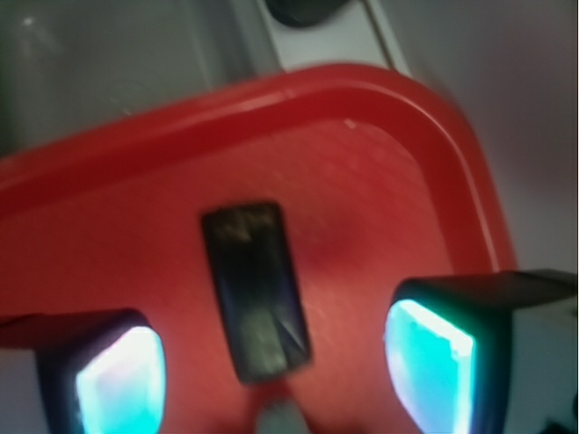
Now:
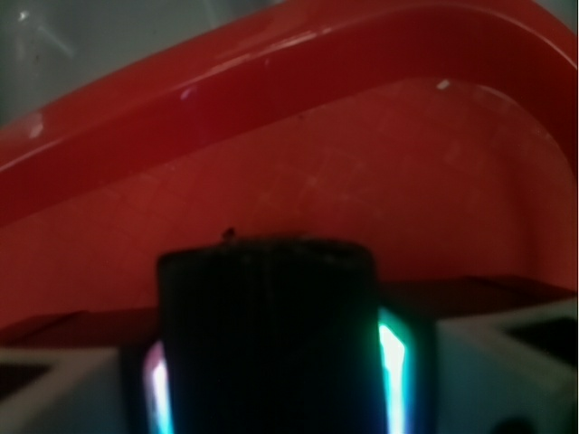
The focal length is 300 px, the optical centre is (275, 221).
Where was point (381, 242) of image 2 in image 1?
[312, 211]
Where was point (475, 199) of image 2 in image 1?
[364, 187]
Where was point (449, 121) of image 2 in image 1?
[351, 142]
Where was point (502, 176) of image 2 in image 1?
[380, 174]
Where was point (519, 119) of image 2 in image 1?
[391, 142]
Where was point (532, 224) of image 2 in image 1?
[396, 201]
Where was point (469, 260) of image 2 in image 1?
[360, 221]
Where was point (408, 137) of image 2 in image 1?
[328, 151]
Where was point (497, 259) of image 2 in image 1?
[376, 220]
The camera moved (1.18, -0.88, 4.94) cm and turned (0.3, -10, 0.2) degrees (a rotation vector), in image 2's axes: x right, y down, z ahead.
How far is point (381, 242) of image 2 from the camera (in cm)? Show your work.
In image 1: (312, 211)
Lens distortion: small
With the camera's turn undone = (312, 211) rotated by (-0.3, 10, -0.2) degrees = (367, 212)
Parallax in y = 212 − 242 = -30 px
Pixels from centre = 212 − 221 = -9 px
Depth = (focal length × move down − pixels from centre × move ahead) ÷ parallax = (300 × (-0.88) − (-9) × 4.94) ÷ (-30) = (-264 − (-44.46)) ÷ (-30) = -219.54 ÷ (-30) = 7.3 cm
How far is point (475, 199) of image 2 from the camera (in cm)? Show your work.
In image 1: (364, 187)
Lens distortion: too large to triangulate
Estimated depth ≈ 6.8 cm
